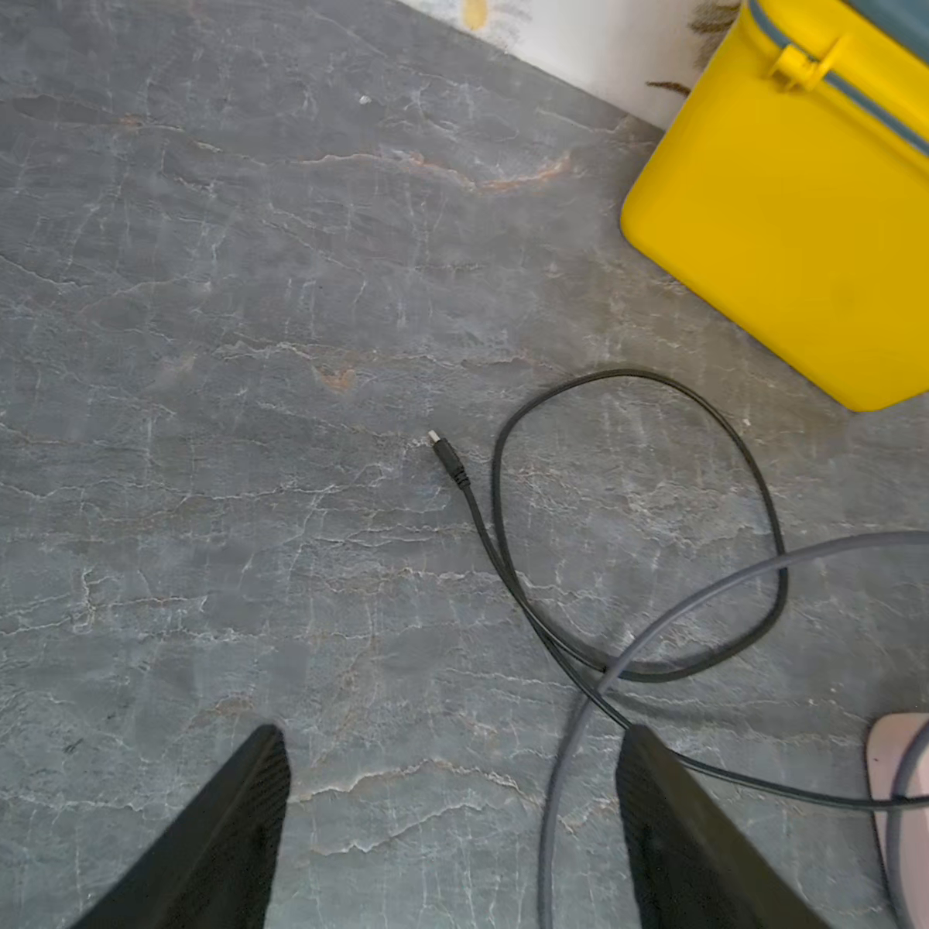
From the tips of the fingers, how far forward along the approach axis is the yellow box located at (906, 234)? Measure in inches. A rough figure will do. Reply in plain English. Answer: The yellow box located at (906, 234) lies ahead of the gripper tips, along the gripper axis, by 8in.
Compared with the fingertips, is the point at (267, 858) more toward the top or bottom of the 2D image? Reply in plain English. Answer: The point at (267, 858) is nearer the bottom of the 2D image than the fingertips.
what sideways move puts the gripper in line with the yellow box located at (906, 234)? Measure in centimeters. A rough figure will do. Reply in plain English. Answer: Lining my fingers up with the yellow box located at (906, 234) takes a sideways move of 21cm to the right.
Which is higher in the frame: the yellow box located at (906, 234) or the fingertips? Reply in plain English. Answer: The yellow box located at (906, 234) is higher in the frame.
